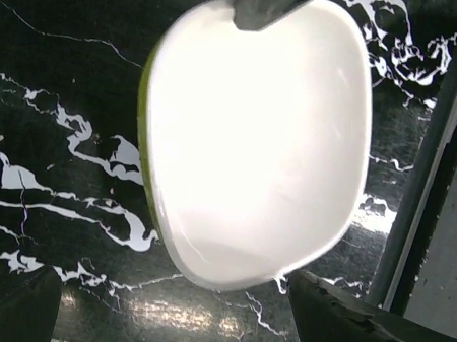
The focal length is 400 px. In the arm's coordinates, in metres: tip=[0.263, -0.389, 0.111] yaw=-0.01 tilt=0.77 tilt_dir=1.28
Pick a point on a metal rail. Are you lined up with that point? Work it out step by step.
Metal rail: pixel (449, 149)
Spot straight below the gripper: (136, 236)
Offset right in the image: about 0.235 m
Offset up in the image: about 0.058 m
Image right, in the arm's axes = (cos(yaw), sin(yaw)) = (cos(-0.01), sin(-0.01)) = (1.000, -0.010)
Image up, in the arm's axes = (-sin(yaw), cos(yaw)) = (0.010, 1.000)
Move = offset right * image right + offset up * image up = 0.235 * (1.000, -0.010) + 0.058 * (0.010, 1.000) = (0.236, 0.056) m
Target = tip + move = (0.263, -0.389) + (0.236, 0.056) = (0.499, -0.333) m
Length of the move = sqrt(0.236^2 + 0.056^2) = 0.243 m
Lined up (within 0.02 m)? 0.243 >= 0.02, so no
